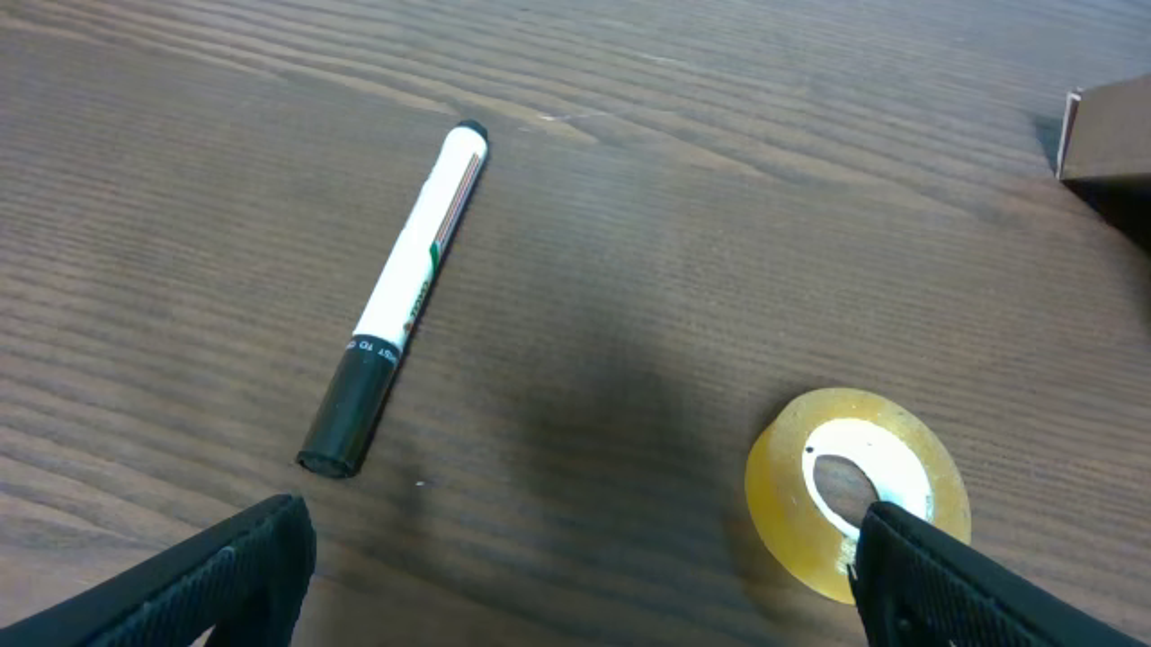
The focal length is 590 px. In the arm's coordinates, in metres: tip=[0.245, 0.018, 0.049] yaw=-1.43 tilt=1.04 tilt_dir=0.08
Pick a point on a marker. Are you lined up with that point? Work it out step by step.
Marker: pixel (333, 452)
Going straight down, the gripper lands at: (548, 595)
Gap right in the image ≈ -0.059 m
Gap up in the image ≈ 0.033 m
Image right, in the arm's axes = (cos(yaw), sin(yaw)) = (cos(-1.43), sin(-1.43)) = (0.140, -0.990)
Image up, in the arm's axes = (-sin(yaw), cos(yaw)) = (0.990, 0.140)
Move = gap right · image right + gap up · image up = -0.059 · (0.140, -0.990) + 0.033 · (0.990, 0.140) = (0.024, 0.063) m
Goal = tip + move = (0.245, 0.018) + (0.024, 0.063) = (0.269, 0.081) m
Distance to move = √(0.024² + 0.063²) = 0.067 m
Lined up (within 0.02 m)? 0.067 ≥ 0.02, so no
